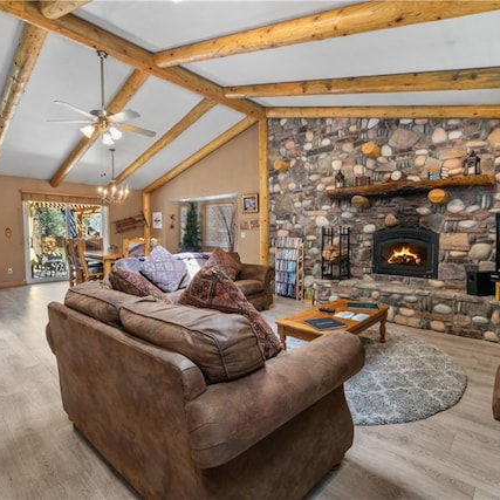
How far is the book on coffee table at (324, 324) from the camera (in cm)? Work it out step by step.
Edges: (304, 321), (345, 325)
True span ≈ 35.4 cm
Apparent span = √((345 − 304)² + (325 − 321)²) = 41 px
Focal length ≈ 330 px
Distance from the camera = focal length × true span / apparent span = 330 × 35.4 / 41 = 284.9 cm
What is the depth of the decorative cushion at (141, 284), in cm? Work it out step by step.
Edges: (108, 281), (169, 299)
True span ≈ 38.0 cm
Apparent span = √((169 − 108)² + (299 − 281)²) = 64 px
Distance from the camera = focal length × true span / apparent span = 330 × 38.0 / 64 = 195.9 cm
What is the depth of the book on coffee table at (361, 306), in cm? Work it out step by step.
Edges: (347, 304), (378, 307)
True span ≈ 33.1 cm
Apparent span = √((378 − 347)² + (307 − 304)²) = 31 px
Distance from the camera = focal length × true span / apparent span = 330 × 33.1 / 31 = 352.4 cm
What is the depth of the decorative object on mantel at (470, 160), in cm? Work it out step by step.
Edges: (472, 149), (472, 175)
True span ≈ 32.1 cm
Apparent span = 175 − 149 = 26 px
Distance from the camera = focal length × true span / apparent span = 330 × 32.1 / 26 = 407.4 cm
